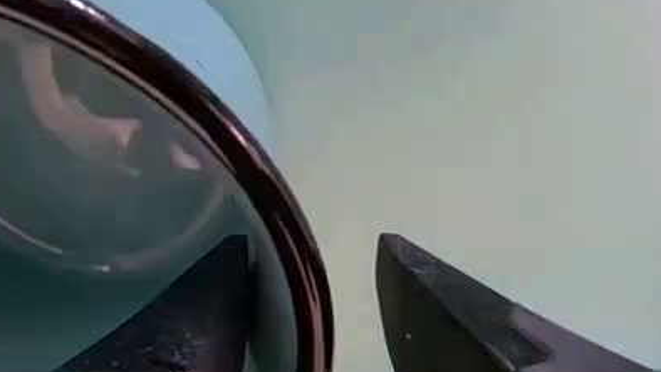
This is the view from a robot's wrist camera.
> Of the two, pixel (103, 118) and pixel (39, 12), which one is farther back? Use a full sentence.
Of pixel (103, 118) and pixel (39, 12), the camera is farther from pixel (103, 118).
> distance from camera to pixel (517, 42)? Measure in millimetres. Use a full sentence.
Pixel (517, 42) is at a depth of 163 millimeters.
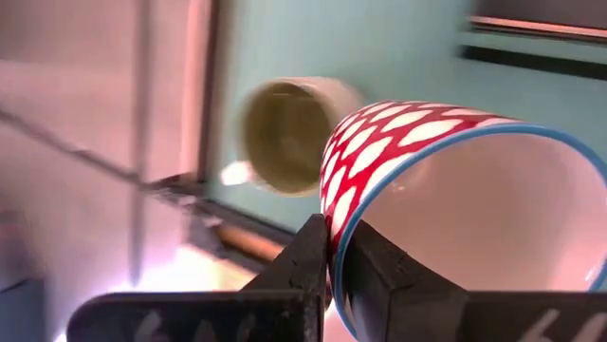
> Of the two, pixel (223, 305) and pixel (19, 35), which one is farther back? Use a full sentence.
Of pixel (223, 305) and pixel (19, 35), the camera is farther from pixel (19, 35).
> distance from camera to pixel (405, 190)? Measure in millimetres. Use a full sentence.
Pixel (405, 190) is at a depth of 153 millimeters.
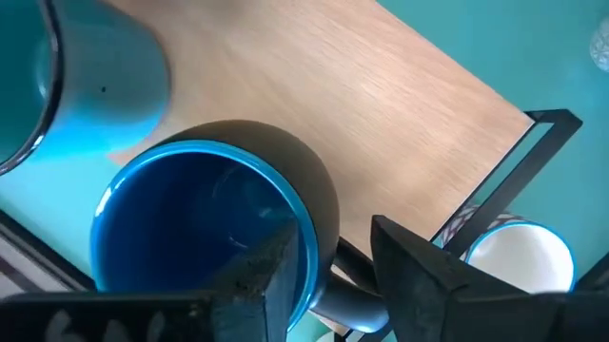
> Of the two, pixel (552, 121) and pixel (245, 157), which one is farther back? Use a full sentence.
Of pixel (552, 121) and pixel (245, 157), the camera is farther from pixel (552, 121).
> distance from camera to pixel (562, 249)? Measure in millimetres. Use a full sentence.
Pixel (562, 249) is at a depth of 242 millimeters.
